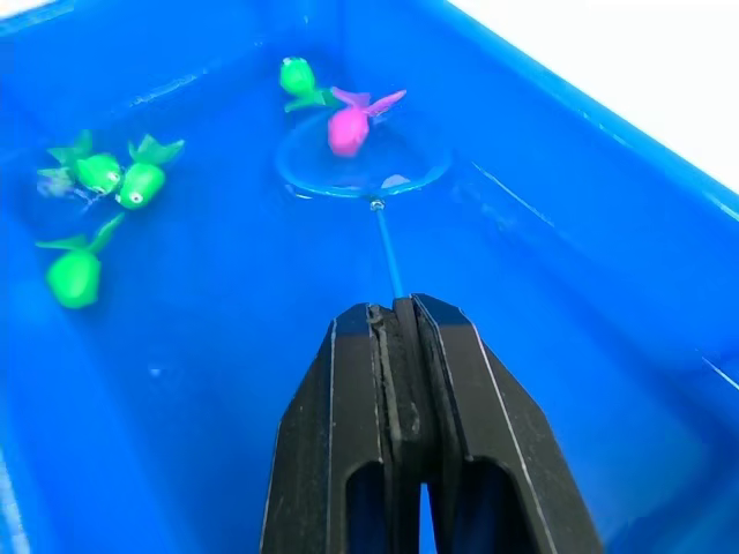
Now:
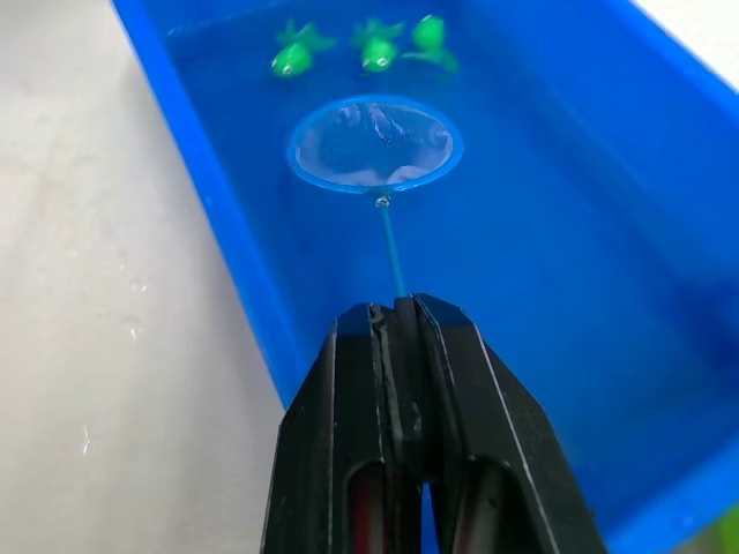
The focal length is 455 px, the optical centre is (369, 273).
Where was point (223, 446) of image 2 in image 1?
out of view
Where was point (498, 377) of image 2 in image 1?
on the gripper
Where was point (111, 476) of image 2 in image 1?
out of view
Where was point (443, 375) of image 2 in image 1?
on the gripper
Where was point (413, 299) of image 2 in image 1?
on the gripper
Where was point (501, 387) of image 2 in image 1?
on the gripper
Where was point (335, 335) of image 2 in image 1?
on the gripper
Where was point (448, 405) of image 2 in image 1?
on the gripper
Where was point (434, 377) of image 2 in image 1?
on the gripper
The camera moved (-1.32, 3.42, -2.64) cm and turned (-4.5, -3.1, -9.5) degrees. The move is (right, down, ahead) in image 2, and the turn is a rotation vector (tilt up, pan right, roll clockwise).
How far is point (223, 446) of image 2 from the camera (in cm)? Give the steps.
Same point in image 1: out of view, so can't triangulate
Depth ≈ 17.5 cm
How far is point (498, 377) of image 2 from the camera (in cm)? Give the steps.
Same point in image 1: it moves with the camera, so can't triangulate
Depth ≈ 6.5 cm
